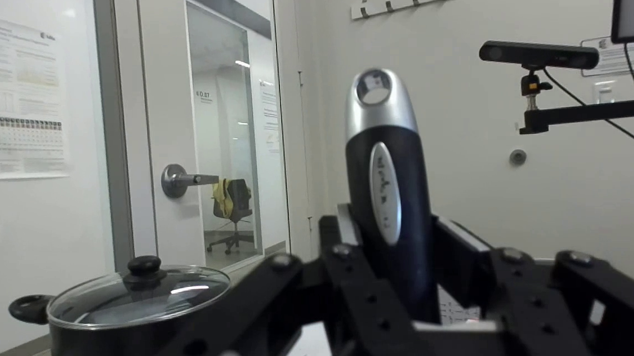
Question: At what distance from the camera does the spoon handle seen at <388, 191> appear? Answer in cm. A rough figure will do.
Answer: 14 cm

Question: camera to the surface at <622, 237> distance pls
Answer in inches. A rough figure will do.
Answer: 60 in

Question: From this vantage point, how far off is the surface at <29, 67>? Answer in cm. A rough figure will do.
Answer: 241 cm

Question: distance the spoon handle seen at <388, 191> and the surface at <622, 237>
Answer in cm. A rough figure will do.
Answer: 177 cm

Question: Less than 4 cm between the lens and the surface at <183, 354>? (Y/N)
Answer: N

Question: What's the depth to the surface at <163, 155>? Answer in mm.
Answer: 1091 mm

